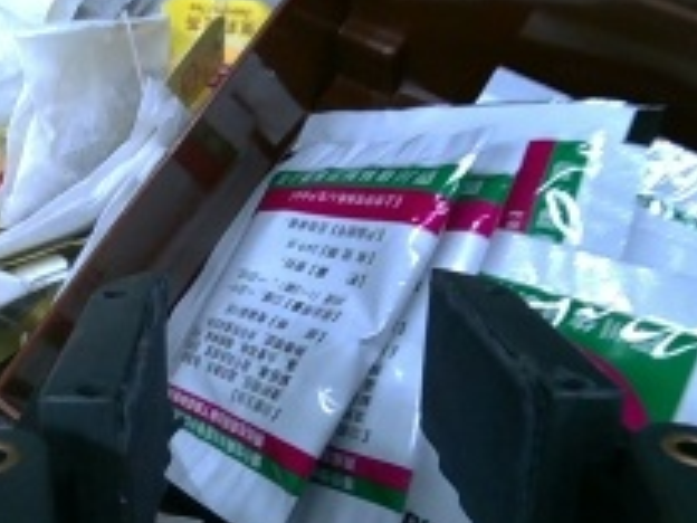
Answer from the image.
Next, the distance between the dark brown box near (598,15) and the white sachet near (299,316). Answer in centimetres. 8 centimetres.
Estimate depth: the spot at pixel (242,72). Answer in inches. 6 inches.
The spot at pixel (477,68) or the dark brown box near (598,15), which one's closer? The dark brown box near (598,15).
